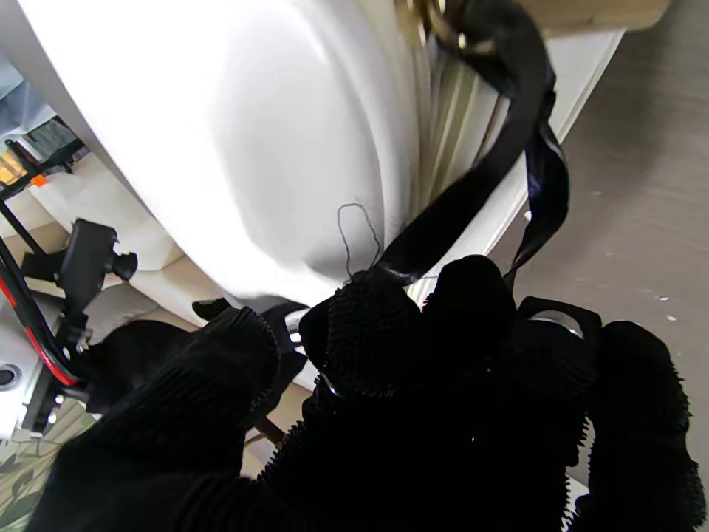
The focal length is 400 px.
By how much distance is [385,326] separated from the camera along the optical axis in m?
0.097

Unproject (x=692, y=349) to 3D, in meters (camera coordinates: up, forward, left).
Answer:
(-0.040, 0.181, -0.163)

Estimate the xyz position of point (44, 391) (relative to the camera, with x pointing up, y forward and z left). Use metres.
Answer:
(-0.061, 0.202, 0.149)

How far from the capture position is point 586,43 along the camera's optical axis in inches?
4.68

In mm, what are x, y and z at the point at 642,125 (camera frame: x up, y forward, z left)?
(46, 128, -95)

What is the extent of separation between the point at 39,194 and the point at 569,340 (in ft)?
3.604

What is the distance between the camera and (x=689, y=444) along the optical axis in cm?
23.8

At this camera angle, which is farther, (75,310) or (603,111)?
(75,310)

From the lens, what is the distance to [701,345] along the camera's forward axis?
0.574 ft

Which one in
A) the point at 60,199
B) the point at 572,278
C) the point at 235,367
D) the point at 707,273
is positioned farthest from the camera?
the point at 60,199

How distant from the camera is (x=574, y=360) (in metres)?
0.093

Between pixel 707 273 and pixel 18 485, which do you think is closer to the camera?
pixel 707 273

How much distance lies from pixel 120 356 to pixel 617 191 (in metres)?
0.247

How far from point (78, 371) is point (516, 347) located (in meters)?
0.215

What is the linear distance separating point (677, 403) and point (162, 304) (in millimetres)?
842

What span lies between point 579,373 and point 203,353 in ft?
0.302

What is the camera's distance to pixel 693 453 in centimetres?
24.2

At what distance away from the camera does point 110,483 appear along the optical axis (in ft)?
0.244

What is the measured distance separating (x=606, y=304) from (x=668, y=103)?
0.369ft

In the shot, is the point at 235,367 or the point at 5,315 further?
the point at 5,315

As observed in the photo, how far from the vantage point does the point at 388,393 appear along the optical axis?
94 mm

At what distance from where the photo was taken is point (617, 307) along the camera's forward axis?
195mm

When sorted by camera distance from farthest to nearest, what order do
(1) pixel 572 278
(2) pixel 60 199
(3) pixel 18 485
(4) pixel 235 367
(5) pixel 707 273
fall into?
(2) pixel 60 199 → (3) pixel 18 485 → (1) pixel 572 278 → (5) pixel 707 273 → (4) pixel 235 367
